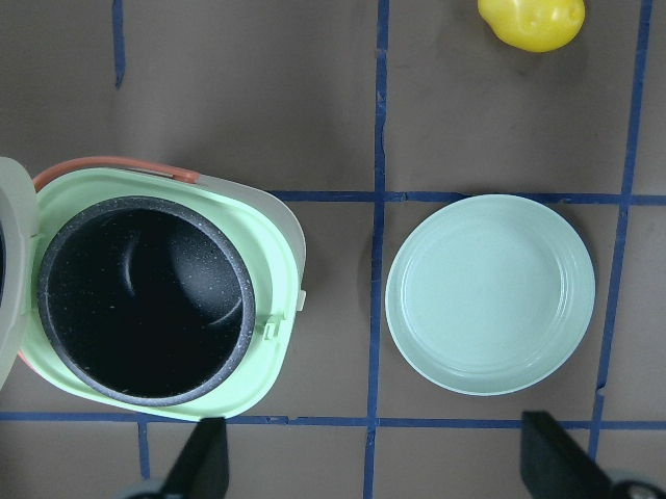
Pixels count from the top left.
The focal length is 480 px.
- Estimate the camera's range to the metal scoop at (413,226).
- There isn't a metal scoop in this view.
